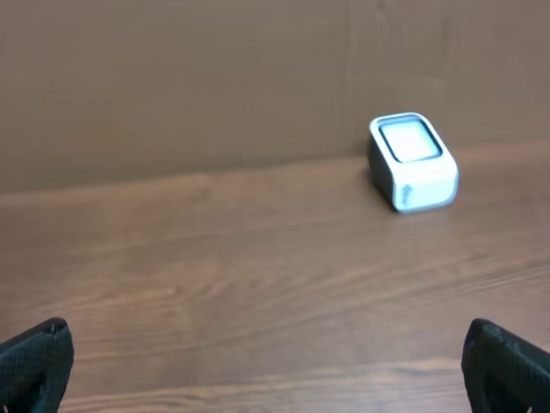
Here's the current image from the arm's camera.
What is the depth value of point (289, 179)? I need it in cm.
=> 60.9 cm
What is the depth value of point (504, 80)? I need it in cm.
=> 60.4 cm
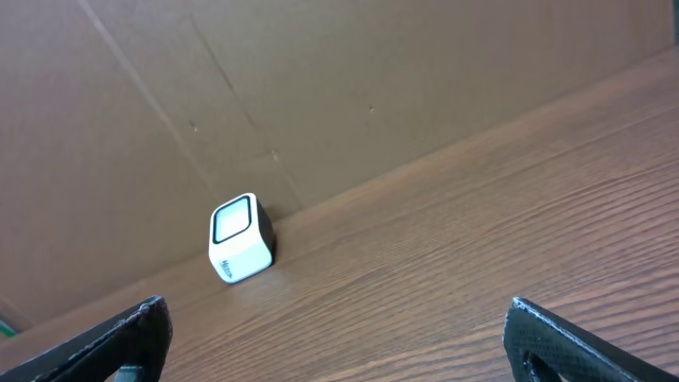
What is the depth value of point (655, 213)? I need it in cm.
=> 30.6 cm
What is the depth value of point (260, 324)? I need it in cm.
=> 43.0 cm
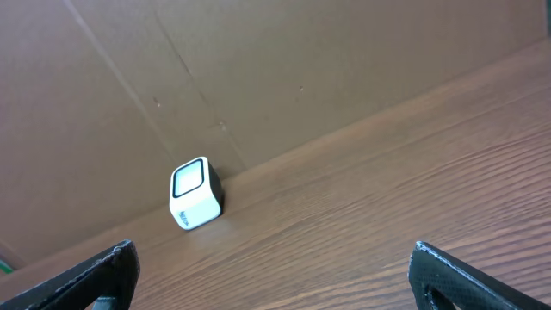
What is the depth value of point (544, 130)? I need it in cm.
=> 35.0 cm
What is the depth value of point (32, 251)? I need it in cm.
=> 83.4 cm
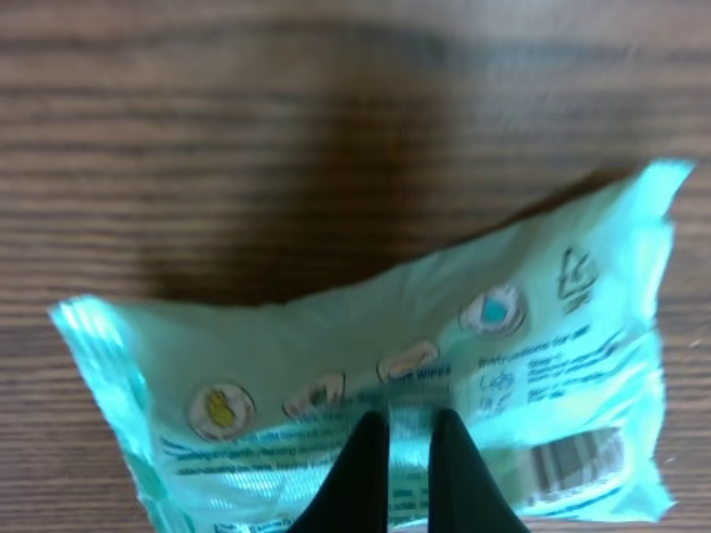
What is the depth value of point (440, 351)? I need it in cm.
=> 10.1 cm
What is the depth value of point (584, 85)? I need it in cm.
=> 10.1 cm
